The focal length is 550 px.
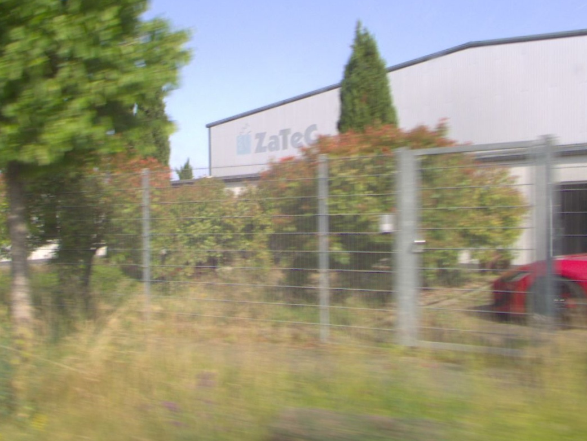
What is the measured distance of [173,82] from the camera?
3.75 m

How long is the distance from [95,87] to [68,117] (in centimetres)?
37

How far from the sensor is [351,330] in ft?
22.6

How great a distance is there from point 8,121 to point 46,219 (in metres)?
4.09

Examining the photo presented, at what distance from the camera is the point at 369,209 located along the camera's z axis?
7.32 meters

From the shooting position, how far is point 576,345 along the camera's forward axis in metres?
6.36

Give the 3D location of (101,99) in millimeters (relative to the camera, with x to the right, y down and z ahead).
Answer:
(-1355, -820, 3800)

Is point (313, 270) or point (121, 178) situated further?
point (313, 270)

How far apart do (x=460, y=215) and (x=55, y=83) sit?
6.64 metres

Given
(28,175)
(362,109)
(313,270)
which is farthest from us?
(362,109)

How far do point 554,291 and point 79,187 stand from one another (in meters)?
6.10

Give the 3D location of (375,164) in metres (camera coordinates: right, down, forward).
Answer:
(1.11, -0.75, 7.94)

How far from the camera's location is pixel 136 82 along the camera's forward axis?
12.3 ft

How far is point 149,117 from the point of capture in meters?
5.03

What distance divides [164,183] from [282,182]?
79.5 inches

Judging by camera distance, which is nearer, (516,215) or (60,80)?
(60,80)

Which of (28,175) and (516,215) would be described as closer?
(28,175)

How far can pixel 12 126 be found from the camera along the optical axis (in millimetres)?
3551

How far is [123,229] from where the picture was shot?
895 centimetres

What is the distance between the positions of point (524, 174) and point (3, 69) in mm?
13746

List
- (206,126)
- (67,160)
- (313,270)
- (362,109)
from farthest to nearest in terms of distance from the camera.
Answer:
(206,126) → (362,109) → (313,270) → (67,160)

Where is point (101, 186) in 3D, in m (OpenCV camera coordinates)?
(-2.94, -0.51, 8.19)

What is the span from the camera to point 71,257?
788 cm
